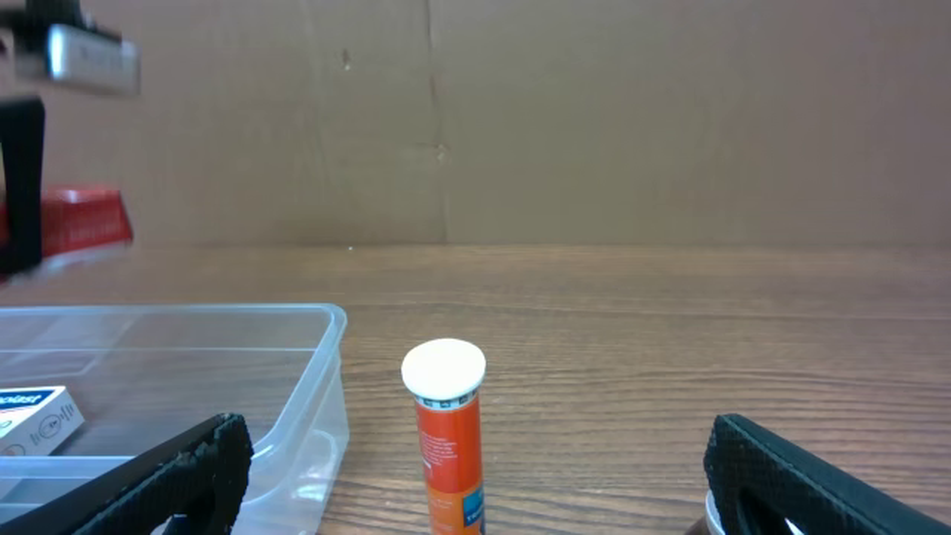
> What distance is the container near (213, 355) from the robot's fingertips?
roughly 30.8 cm
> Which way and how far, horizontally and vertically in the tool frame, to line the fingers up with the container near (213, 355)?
Move the gripper 18.5 cm to the left and 12.9 cm down.
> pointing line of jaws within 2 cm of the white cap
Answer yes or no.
No
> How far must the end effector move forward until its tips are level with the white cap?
The white cap is 9.2 cm ahead.
